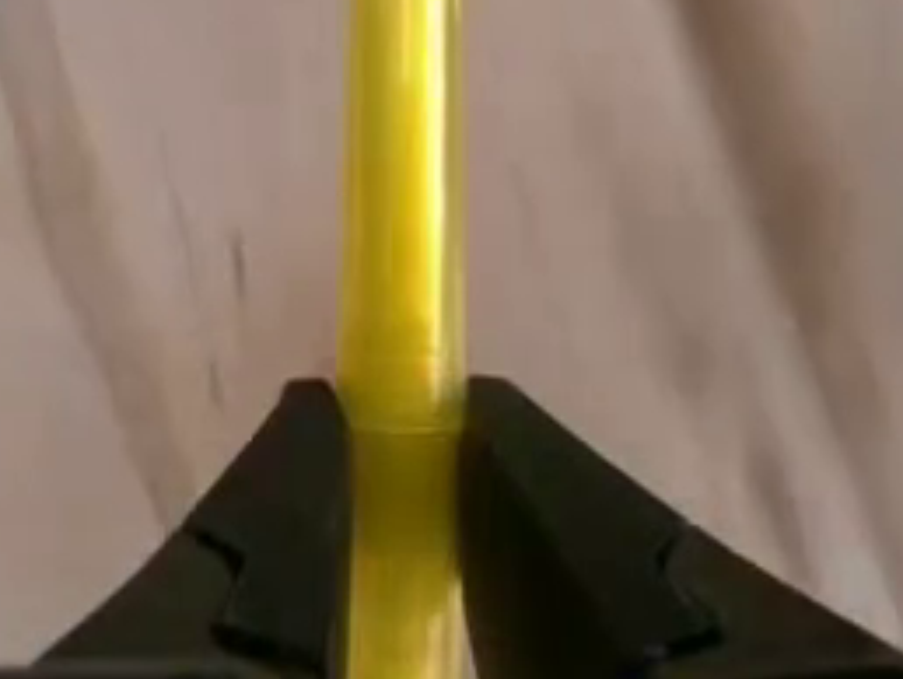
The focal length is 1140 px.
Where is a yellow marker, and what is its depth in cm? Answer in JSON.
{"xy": [393, 127], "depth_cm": 9.6}
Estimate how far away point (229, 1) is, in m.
0.165
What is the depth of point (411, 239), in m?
0.095
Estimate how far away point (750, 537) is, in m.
0.162
